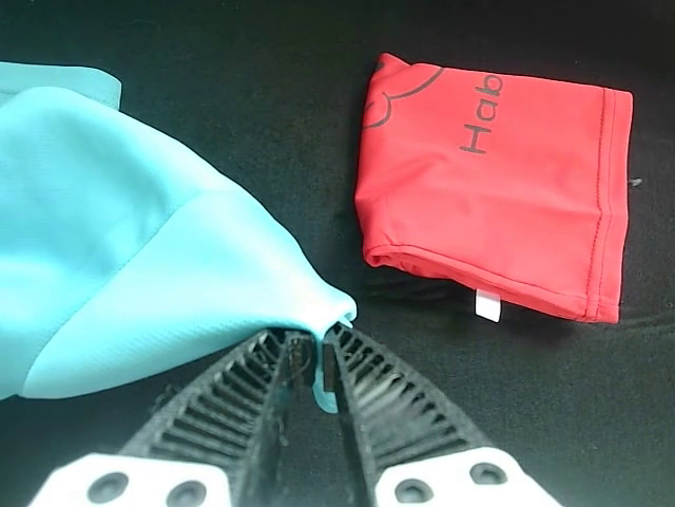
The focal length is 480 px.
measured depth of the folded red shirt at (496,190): 26.5 cm
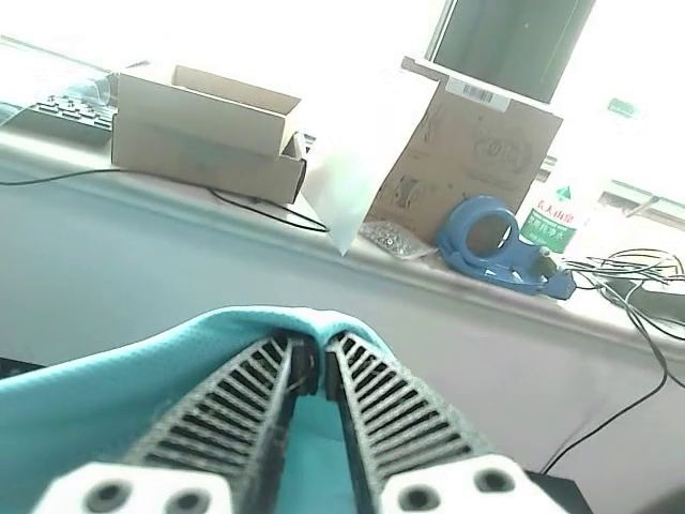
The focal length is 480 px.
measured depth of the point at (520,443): 64.2 cm
